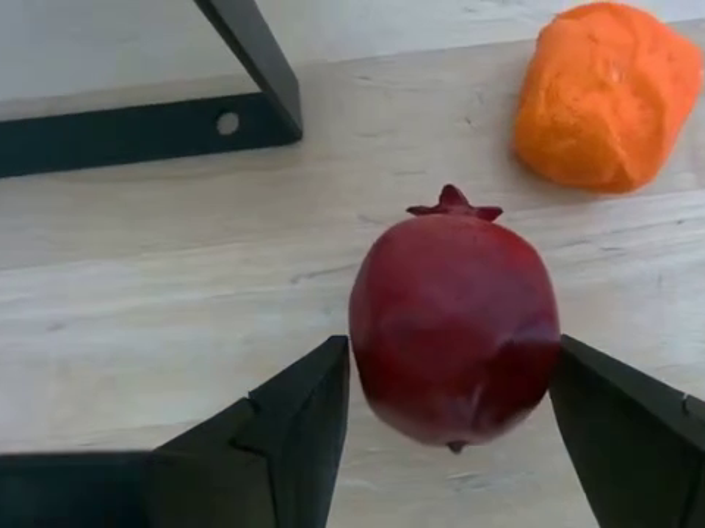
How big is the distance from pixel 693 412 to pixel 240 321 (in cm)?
10.5

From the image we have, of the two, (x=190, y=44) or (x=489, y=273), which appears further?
(x=190, y=44)

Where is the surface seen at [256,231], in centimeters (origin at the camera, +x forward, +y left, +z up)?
(13.3, 2.6, 0.9)

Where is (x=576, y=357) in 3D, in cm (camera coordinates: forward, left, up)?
(8.7, -4.3, -1.8)

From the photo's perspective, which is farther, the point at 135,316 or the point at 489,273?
the point at 135,316

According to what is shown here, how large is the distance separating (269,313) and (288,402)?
0.195 ft

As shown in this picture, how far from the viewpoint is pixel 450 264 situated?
0.09m

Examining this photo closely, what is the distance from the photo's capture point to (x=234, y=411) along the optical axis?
0.07m

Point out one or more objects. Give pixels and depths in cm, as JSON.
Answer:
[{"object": "rough-skinned round orange fruit", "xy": [608, 93], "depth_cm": 9.6}, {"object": "pale wooden tabletop", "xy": [121, 307], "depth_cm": 13.7}]

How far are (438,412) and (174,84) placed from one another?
0.11 m

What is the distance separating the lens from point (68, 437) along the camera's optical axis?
0.449ft

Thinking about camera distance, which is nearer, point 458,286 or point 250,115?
point 458,286

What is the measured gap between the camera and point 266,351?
13.1 centimetres

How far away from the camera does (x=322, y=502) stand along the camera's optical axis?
85 mm

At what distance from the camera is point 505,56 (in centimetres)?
12.6

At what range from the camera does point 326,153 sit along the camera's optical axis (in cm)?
13.1

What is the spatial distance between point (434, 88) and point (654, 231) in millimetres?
71

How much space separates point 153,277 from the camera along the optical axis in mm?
136
